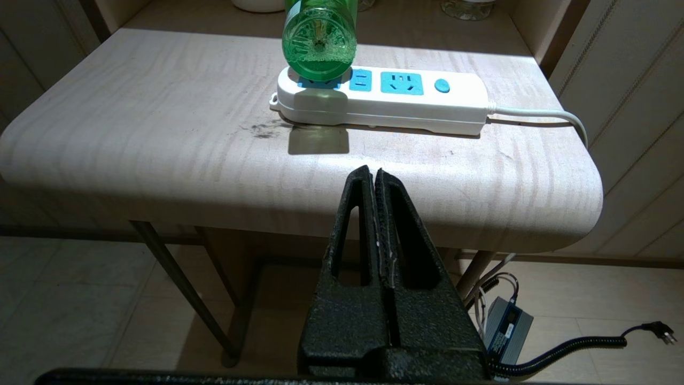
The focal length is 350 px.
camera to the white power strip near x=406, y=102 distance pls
26.9 centimetres
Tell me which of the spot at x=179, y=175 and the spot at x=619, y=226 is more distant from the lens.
the spot at x=619, y=226
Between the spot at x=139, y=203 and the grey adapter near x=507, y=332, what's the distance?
103.1 centimetres
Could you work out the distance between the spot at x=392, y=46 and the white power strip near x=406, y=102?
16.0 centimetres
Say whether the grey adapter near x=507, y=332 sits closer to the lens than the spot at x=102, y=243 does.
yep
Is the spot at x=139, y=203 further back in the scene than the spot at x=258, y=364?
nope
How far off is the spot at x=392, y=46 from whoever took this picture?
39.6 centimetres
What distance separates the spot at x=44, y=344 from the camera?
100.7 centimetres
